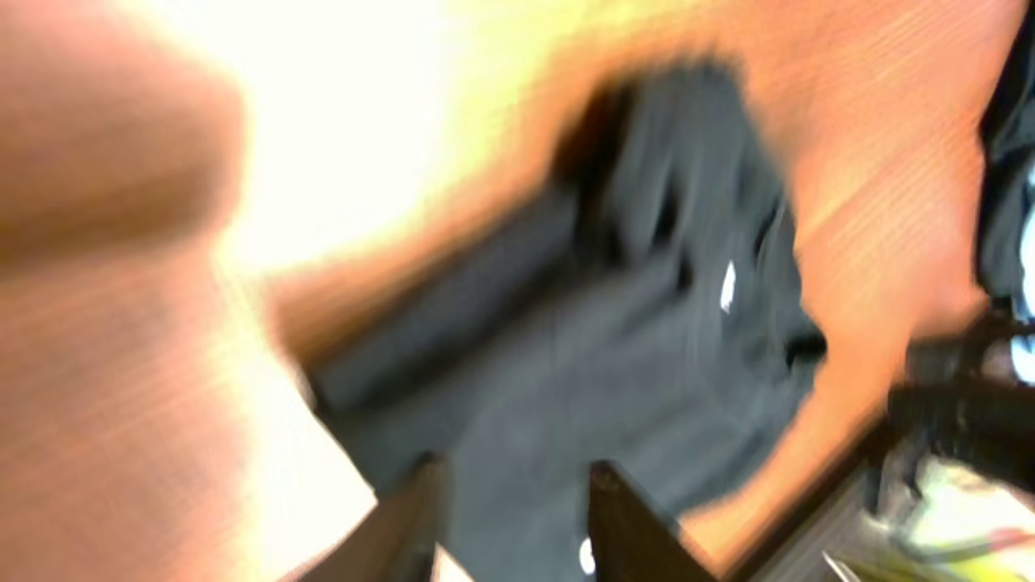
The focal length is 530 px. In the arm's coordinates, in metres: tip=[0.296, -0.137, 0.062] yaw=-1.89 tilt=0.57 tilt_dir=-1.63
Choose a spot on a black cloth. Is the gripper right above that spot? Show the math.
Black cloth: pixel (566, 356)
Spot straight below the gripper: (392, 346)
Error right in the picture ≈ 0.047 m
Error up in the picture ≈ -0.006 m
Picture right, in the arm's axes = (cos(yaw), sin(yaw)) = (cos(-1.89), sin(-1.89)) = (-0.314, -0.949)
Picture up, in the arm's axes = (-sin(yaw), cos(yaw)) = (0.949, -0.314)
Move = error right × picture right + error up × picture up = 0.047 × (-0.314, -0.949) + (-0.006) × (0.949, -0.314) = (-0.020, -0.043) m
New position = tip + move = (0.296, -0.137) + (-0.020, -0.043) = (0.276, -0.180) m
Distance to move = √((-0.020)² + (-0.043)²) = 0.047 m
Lined up (within 0.02 m)? 0.047 ≥ 0.02, so no
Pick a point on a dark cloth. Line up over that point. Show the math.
Dark cloth: pixel (1008, 122)
Spot straight below the gripper: (392, 346)
Error right in the picture ≈ 0.408 m
Error up in the picture ≈ 0.063 m
Picture right, in the arm's axes = (cos(yaw), sin(yaw)) = (cos(-1.89), sin(-1.89)) = (-0.314, -0.949)
Picture up, in the arm's axes = (-sin(yaw), cos(yaw)) = (0.949, -0.314)
Move = error right × picture right + error up × picture up = 0.408 × (-0.314, -0.949) + 0.063 × (0.949, -0.314) = (-0.068, -0.407) m
New position = tip + move = (0.296, -0.137) + (-0.068, -0.407) = (0.228, -0.544) m
Distance to move = √((-0.068)² + (-0.407)²) = 0.413 m
Lined up before moving (within 0.02 m)? 0.413 ≥ 0.02, so no
